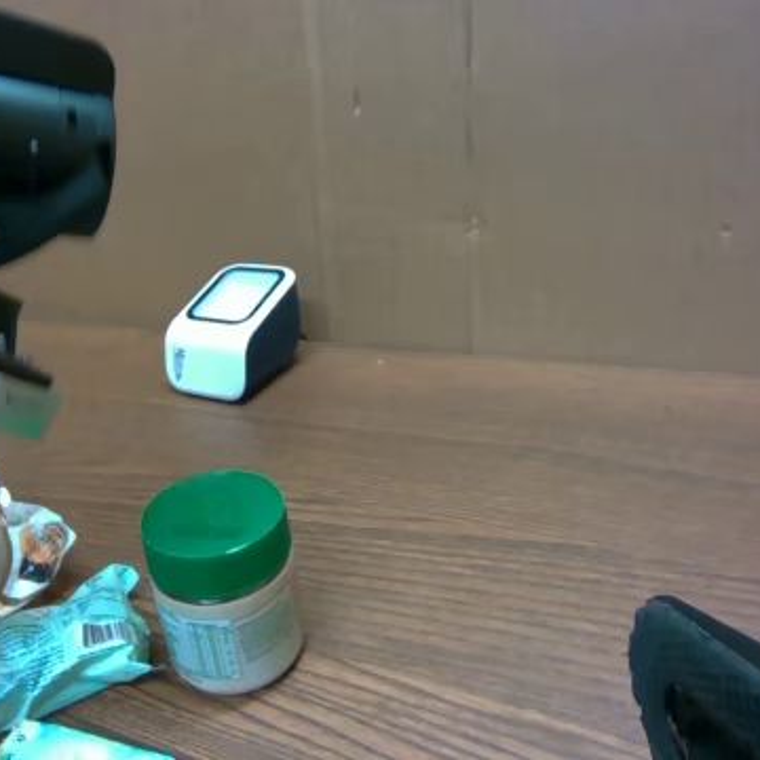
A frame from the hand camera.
the green-lidded jar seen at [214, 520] fingertip range:
22 cm
